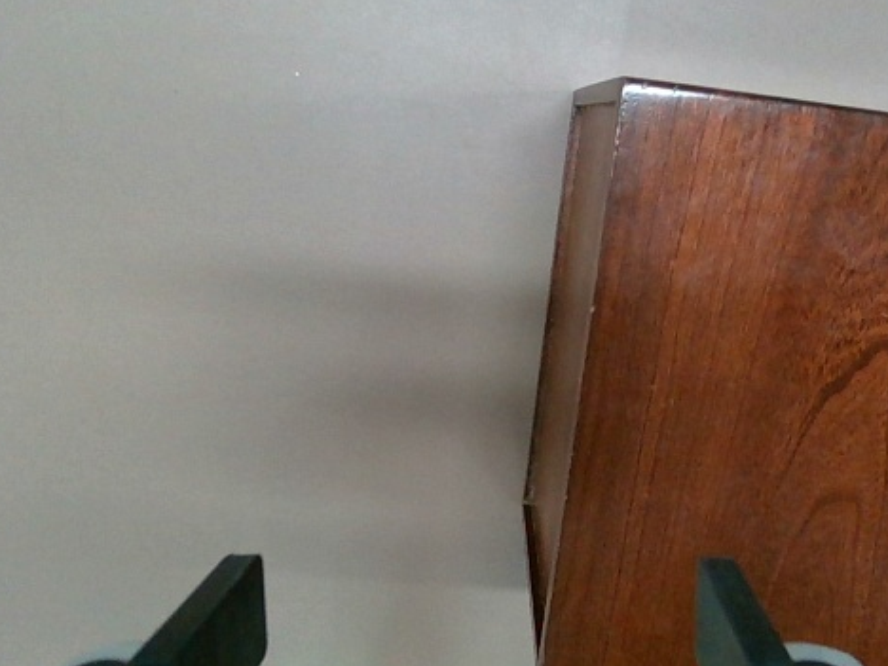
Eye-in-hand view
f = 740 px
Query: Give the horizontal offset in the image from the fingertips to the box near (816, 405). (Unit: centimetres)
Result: Approximately 16.3 centimetres to the right.
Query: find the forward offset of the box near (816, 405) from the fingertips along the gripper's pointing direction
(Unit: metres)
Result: Around 0.224 metres to go.
